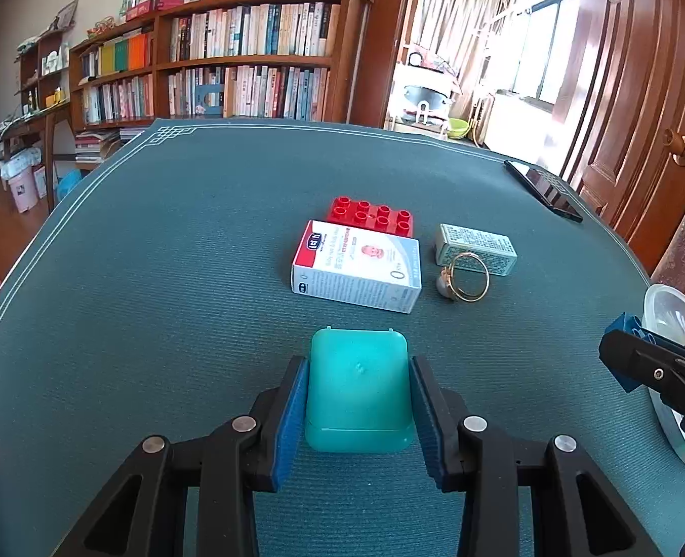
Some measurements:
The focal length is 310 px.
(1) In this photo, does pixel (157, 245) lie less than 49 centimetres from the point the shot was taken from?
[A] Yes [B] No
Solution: [A] Yes
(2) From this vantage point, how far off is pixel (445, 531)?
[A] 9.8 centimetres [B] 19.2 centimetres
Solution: [A] 9.8 centimetres
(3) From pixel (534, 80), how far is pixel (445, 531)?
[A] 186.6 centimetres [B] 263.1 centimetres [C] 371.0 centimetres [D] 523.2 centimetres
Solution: [C] 371.0 centimetres
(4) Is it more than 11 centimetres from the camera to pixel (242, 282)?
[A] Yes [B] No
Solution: [A] Yes
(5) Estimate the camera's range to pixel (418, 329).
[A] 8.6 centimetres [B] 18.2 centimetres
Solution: [B] 18.2 centimetres
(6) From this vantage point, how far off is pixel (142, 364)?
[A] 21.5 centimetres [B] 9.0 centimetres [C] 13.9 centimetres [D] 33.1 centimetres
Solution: [C] 13.9 centimetres
